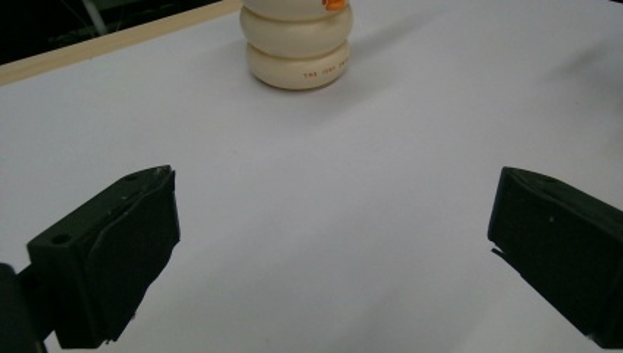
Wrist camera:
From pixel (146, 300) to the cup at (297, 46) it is 21.2 cm.
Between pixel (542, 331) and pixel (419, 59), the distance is 27.3 cm.
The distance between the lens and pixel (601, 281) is 6.3 cm.
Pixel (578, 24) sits 40.0 cm from the camera.
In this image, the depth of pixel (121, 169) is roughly 23.7 cm.
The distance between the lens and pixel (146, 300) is 17.4 cm.
